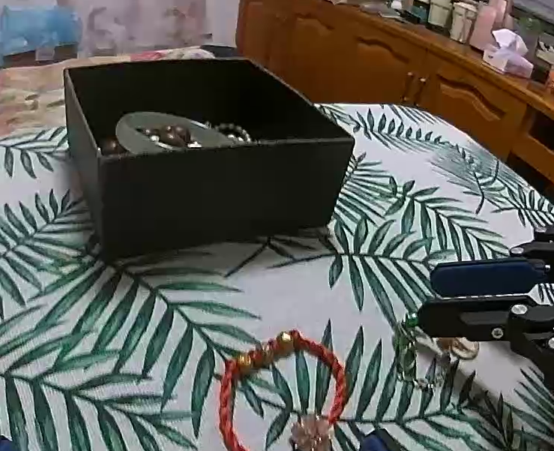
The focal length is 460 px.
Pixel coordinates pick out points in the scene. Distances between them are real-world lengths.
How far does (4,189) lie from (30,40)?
1.779m

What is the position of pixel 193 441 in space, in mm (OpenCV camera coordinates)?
(-28, 74, 144)

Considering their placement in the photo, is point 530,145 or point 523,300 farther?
point 530,145

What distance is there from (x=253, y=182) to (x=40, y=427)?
14.0 centimetres

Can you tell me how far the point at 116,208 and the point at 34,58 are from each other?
1.765 meters

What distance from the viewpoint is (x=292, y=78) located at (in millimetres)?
1966

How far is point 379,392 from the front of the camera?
180mm

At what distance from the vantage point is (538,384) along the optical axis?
20.4cm

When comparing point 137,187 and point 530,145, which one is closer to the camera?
point 137,187

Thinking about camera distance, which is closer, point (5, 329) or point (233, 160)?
point (5, 329)

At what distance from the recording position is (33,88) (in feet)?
3.570

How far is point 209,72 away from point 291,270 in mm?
156

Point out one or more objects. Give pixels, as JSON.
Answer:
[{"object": "red cord bracelet", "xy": [285, 418]}]

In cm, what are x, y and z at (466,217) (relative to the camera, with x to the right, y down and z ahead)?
(13.9, -1.1, 31.8)

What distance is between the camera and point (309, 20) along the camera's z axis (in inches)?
70.65

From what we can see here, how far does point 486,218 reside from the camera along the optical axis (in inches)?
12.83

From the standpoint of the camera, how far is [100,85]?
26.9cm

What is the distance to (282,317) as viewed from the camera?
0.201m
